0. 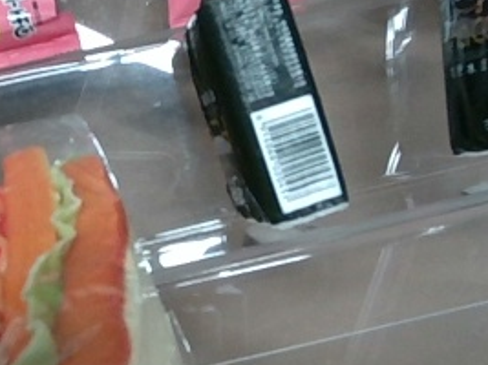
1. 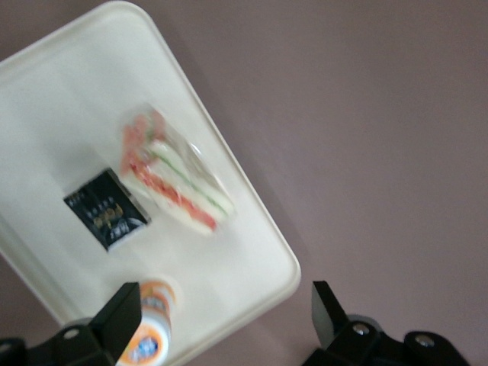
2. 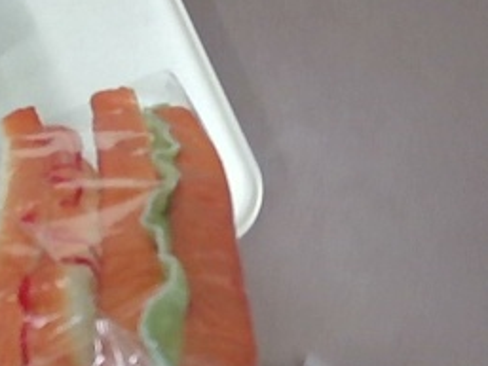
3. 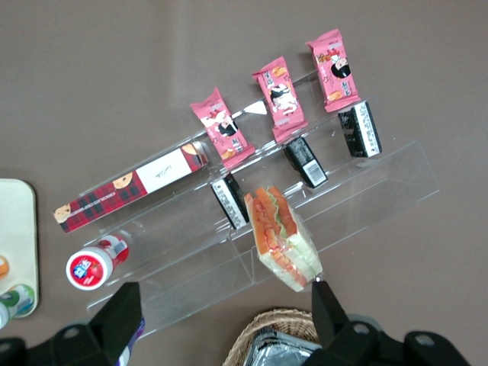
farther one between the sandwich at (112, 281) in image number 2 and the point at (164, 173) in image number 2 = point at (164, 173) in image number 2
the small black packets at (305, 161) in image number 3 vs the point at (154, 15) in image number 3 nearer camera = small black packets at (305, 161) in image number 3
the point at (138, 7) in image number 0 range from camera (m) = 0.35
